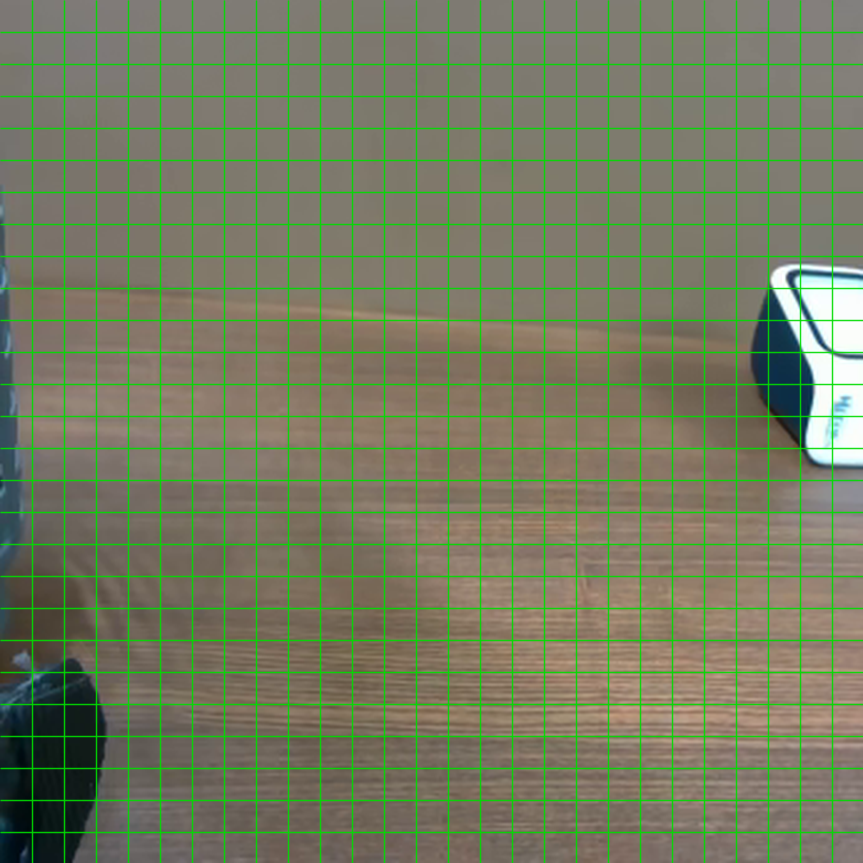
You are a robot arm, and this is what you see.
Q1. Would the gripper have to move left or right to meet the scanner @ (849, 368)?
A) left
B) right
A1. B

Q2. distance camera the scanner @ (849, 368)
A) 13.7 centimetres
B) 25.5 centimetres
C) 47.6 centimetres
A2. C

